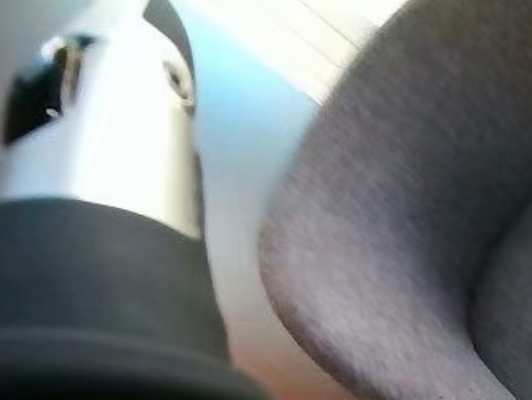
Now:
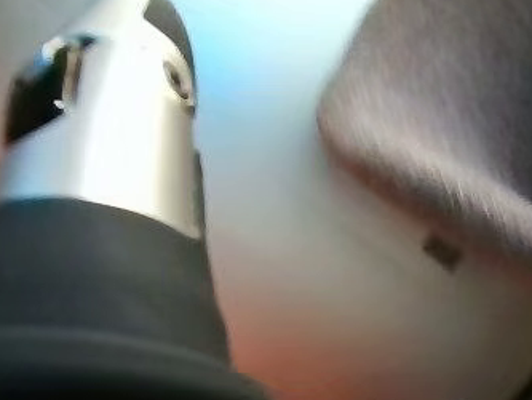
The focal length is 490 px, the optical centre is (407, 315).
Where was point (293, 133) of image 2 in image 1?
[247, 236]
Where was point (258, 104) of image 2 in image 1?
[212, 215]
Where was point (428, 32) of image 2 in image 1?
[361, 151]
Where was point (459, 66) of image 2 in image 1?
[391, 181]
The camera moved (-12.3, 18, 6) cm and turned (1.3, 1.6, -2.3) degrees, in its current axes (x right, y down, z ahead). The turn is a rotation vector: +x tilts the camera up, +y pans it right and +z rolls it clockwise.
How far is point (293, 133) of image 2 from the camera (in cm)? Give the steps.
Same point in image 1: (247, 236)
Lens distortion: small
Corrected for the turn = (247, 236) rotated by (-1.3, -1.6, 2.3) degrees = (235, 240)
Disparity in y = 240 − 133 = 107 px
Pixels from centre = 240 − 315 = -75 px
Depth = (focal length × move down − pixels from centre × move ahead) / disparity = (490 × 18 − (-75) × 6) / 107 = (8820 − (-450)) / 107 = 9270 / 107 = 86.6 cm
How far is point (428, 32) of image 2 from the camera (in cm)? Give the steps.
Same point in image 1: (361, 151)
Lens distortion: too large to triangulate
Estimated depth ≈ 78.7 cm
